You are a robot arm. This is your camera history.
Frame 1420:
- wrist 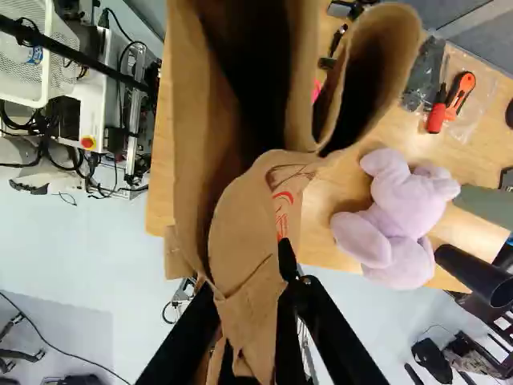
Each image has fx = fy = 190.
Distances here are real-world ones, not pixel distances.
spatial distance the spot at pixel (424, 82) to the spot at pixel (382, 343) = 209cm
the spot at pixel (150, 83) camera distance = 69cm
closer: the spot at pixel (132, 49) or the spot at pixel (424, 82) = the spot at pixel (424, 82)
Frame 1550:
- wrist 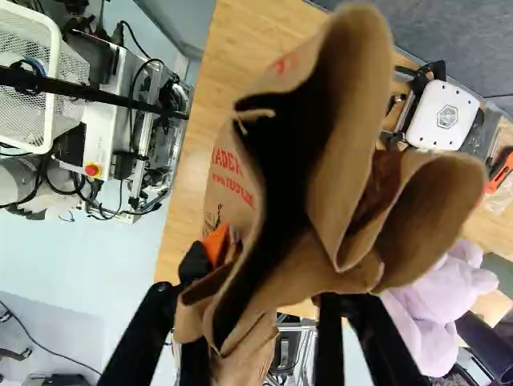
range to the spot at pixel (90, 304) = 129cm
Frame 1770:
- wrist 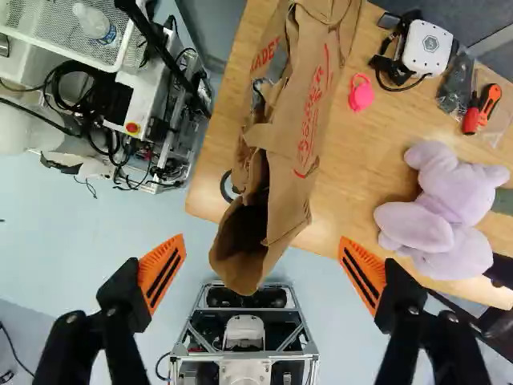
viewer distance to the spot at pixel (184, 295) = 122cm
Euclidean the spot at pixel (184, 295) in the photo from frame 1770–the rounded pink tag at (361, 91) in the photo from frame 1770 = 136cm
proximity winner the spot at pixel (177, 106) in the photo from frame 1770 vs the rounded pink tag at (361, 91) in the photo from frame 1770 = the rounded pink tag at (361, 91) in the photo from frame 1770
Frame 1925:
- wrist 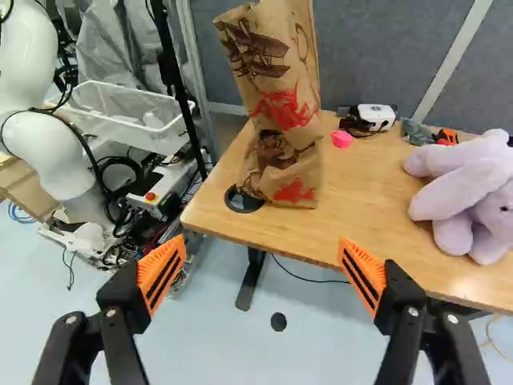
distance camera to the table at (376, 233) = 38cm
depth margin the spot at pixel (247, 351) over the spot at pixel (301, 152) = 46cm
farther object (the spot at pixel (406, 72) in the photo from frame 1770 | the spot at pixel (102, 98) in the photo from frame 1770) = the spot at pixel (102, 98) in the photo from frame 1770
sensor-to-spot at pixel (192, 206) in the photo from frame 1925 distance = 41cm
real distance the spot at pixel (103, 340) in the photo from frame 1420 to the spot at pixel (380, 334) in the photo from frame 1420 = 226cm
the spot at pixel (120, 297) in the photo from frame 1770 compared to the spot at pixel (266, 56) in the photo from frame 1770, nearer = the spot at pixel (120, 297) in the photo from frame 1770
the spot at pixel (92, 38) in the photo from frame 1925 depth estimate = 115cm
